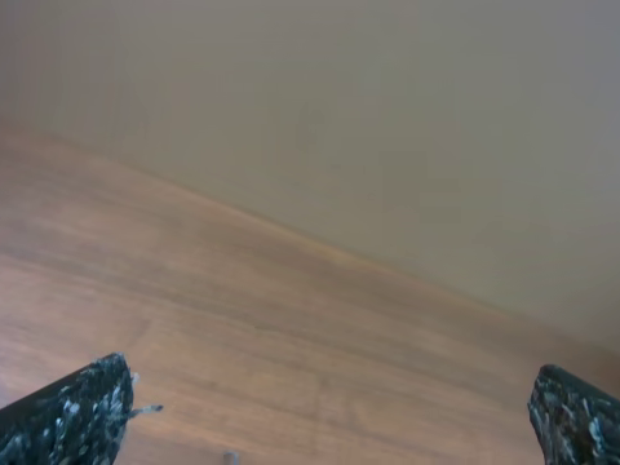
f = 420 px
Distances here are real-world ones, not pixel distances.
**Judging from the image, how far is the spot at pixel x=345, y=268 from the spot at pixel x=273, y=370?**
24.7 centimeters

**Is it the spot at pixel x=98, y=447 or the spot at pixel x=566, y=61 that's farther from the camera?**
the spot at pixel x=566, y=61

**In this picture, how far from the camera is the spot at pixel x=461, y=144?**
57.5 centimeters

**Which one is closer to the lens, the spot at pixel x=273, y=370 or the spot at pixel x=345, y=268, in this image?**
the spot at pixel x=273, y=370

